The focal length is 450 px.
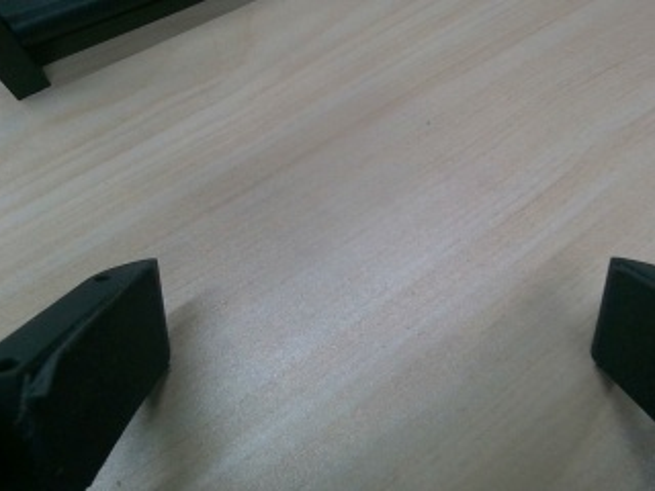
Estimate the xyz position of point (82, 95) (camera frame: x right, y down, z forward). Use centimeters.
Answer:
(-7.4, -4.6, 13.5)

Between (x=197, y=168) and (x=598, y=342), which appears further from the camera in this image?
(x=197, y=168)

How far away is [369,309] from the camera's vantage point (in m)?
0.104

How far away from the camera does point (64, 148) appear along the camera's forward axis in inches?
4.98

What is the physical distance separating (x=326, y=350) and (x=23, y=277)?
7.6 centimetres

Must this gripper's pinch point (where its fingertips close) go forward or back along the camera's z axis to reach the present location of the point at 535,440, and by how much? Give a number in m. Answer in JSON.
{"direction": "back", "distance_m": 0.022}

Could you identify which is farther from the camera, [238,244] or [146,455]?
[238,244]

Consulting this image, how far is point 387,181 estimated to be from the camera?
4.72 inches

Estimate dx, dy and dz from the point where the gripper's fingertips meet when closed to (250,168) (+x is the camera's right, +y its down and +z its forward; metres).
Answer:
(-0.033, -0.029, 0.009)

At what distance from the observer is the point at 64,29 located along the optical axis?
0.128m

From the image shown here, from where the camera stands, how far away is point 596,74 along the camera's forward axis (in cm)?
13.6

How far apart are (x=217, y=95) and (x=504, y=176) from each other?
8.7 centimetres

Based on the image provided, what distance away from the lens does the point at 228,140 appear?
5.00 inches

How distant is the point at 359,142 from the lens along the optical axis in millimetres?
126

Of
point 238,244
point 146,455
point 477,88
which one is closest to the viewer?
point 146,455

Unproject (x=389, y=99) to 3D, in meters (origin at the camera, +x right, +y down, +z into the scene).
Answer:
(0.019, -0.044, 0.133)

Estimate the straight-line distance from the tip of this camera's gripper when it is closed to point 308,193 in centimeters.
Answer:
2.8

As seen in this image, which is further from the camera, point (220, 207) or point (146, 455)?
point (220, 207)

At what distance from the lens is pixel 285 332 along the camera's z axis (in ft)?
0.336

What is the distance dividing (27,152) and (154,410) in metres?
0.084

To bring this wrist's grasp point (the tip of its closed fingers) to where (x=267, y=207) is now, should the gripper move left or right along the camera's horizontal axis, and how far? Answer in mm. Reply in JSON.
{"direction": "left", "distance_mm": 28}

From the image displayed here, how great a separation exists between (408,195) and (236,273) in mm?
49

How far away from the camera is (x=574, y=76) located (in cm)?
13.6

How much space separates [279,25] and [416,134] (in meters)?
0.062

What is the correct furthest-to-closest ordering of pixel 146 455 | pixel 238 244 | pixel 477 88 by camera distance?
1. pixel 477 88
2. pixel 238 244
3. pixel 146 455

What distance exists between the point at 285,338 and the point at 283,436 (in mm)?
21

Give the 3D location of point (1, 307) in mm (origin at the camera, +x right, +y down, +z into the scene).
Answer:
(-77, 15, 106)
